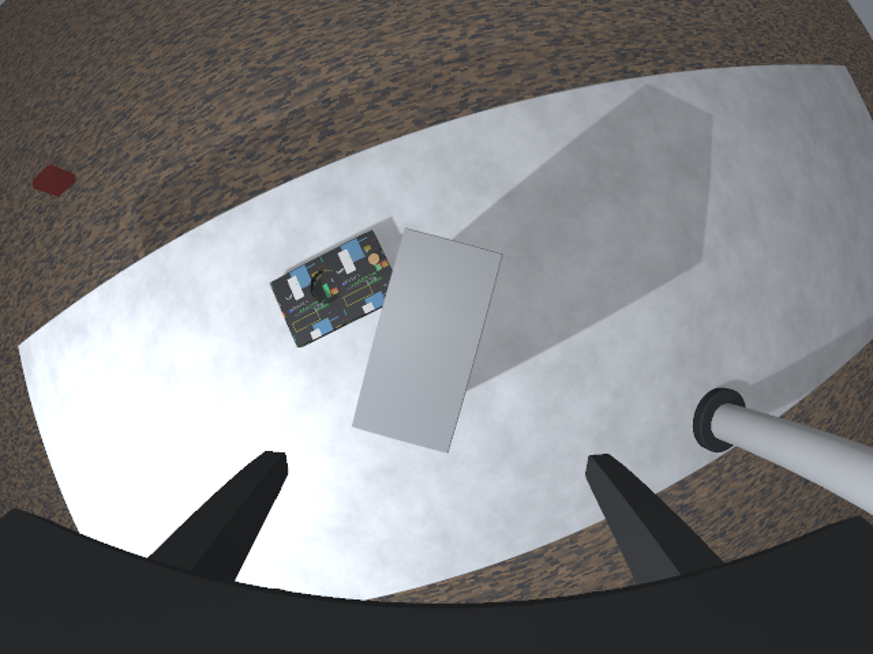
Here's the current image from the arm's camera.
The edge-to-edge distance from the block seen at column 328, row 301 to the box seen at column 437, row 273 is 0.6 cm.
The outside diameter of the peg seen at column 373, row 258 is 1.2 cm.
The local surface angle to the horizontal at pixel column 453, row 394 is 0 deg.
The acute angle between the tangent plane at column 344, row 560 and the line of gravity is 90 deg.
